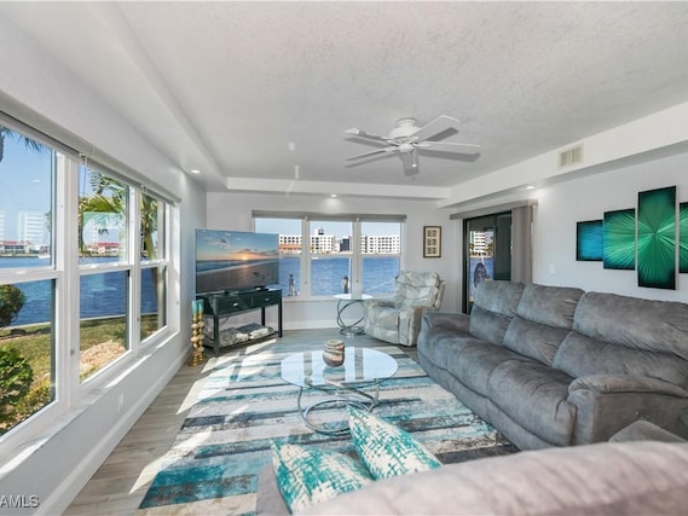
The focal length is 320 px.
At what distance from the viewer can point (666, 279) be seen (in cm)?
286

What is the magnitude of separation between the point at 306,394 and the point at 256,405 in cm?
46

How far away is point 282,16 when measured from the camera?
1.51 metres

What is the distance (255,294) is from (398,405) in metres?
2.64

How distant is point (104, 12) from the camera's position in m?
1.35

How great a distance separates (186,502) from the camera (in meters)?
1.67

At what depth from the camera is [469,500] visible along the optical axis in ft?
1.50

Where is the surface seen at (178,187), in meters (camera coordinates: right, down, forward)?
(-1.89, -0.80, 3.59)

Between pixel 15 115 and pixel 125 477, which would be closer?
pixel 15 115

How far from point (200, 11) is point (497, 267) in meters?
5.02

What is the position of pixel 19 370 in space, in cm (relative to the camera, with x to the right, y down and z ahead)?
(-158, 55, 153)

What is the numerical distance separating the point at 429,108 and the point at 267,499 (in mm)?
2598

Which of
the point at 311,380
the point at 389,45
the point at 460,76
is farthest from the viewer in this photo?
the point at 311,380

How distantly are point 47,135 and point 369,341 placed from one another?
4180 millimetres

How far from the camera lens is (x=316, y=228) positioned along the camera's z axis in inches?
222

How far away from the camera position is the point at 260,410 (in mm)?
2654

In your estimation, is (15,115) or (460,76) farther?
(460,76)

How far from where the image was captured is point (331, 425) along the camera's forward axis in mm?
2402

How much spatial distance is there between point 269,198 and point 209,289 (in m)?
1.93

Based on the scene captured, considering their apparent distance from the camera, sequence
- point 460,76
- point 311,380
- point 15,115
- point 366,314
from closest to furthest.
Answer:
point 15,115 < point 460,76 < point 311,380 < point 366,314

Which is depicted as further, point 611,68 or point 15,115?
point 611,68

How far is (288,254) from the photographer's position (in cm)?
563

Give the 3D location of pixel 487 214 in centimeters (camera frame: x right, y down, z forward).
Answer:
(232, -70, 512)
